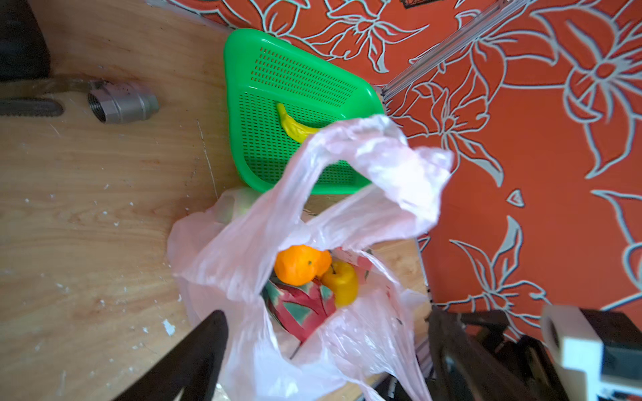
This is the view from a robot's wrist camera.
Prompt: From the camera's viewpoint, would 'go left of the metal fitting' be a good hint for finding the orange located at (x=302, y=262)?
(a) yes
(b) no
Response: b

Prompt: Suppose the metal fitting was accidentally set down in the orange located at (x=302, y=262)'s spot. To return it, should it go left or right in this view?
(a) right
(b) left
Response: b

